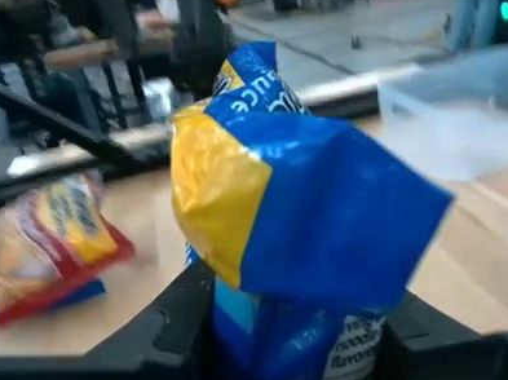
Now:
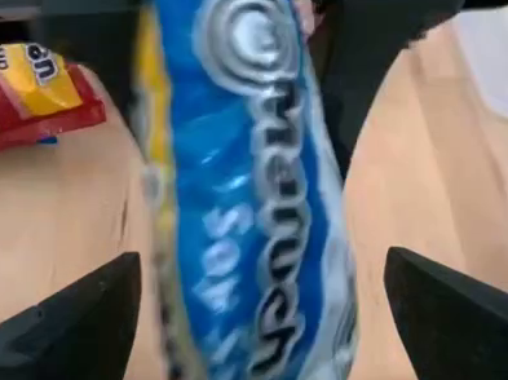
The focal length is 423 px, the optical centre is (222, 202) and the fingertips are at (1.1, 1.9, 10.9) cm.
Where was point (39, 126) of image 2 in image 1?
[90, 270]
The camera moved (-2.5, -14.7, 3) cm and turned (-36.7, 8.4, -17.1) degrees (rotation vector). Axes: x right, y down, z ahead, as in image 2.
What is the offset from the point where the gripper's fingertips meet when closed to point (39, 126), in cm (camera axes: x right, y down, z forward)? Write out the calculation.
Match in image 1: (90, 270)
Lens distortion: small
With the camera's turn undone = (90, 270) rotated by (36.7, -8.4, 17.1) degrees = (20, -87)
Disparity in y = -87 - 126 = -213 px
Pixels from centre = -87 - 202 = -289 px
Depth = (focal length · move down - pixels from centre · move ahead) / disparity = (423 · (-14.7) - (-289) · 3) / (-213) = (-6218.1 - (-867)) / (-213) = -5351.1 / (-213) = 25.1 cm
Right of the camera ≈ -11.0 cm
Down from the camera ≈ -4.6 cm
From the fingertips = (right, down, depth) - fingertips = (-11.0, -4.6, 25.1) - (1.1, 1.9, 10.9) = (-12.1, -6.5, 14.2) cm
Between the fingers? no
